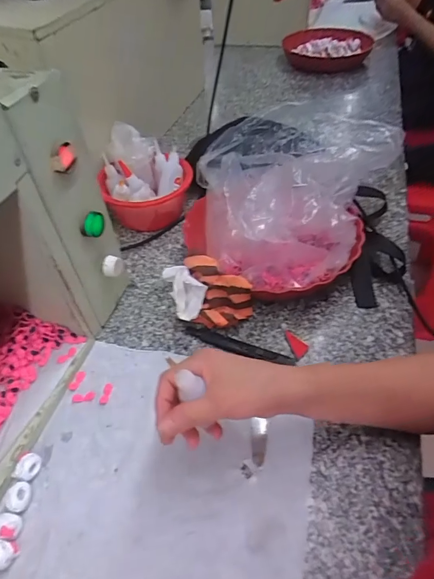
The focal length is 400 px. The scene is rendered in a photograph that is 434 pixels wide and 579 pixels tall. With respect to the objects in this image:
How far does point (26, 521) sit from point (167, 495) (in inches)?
5.15

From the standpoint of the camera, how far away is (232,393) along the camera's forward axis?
13.15 inches

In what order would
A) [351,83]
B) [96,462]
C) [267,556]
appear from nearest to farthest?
[267,556]
[96,462]
[351,83]

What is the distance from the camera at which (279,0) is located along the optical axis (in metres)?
1.152

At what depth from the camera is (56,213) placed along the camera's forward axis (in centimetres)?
39.6

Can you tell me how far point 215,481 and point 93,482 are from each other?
0.118 meters

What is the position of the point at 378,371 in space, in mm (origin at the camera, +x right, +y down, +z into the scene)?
(152, 77, 373)

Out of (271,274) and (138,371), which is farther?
(271,274)

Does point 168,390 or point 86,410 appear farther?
point 86,410

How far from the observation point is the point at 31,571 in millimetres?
338

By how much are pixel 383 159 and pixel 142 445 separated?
0.522m

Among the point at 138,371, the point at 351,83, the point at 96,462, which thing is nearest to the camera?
the point at 96,462

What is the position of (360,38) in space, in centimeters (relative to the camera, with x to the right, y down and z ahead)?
(39.8, -69.7, 110.5)

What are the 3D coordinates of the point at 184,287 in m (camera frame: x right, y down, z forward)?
(-0.042, -0.003, 0.514)

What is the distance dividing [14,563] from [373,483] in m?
0.330

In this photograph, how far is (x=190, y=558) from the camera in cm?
34.0

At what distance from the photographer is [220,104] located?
954 millimetres

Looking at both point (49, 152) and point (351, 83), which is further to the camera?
point (351, 83)

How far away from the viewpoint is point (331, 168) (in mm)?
519

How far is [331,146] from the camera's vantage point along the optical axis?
611 millimetres

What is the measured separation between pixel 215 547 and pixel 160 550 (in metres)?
0.047

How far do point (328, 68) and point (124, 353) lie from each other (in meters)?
0.946

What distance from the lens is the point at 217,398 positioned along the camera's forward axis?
0.332 meters
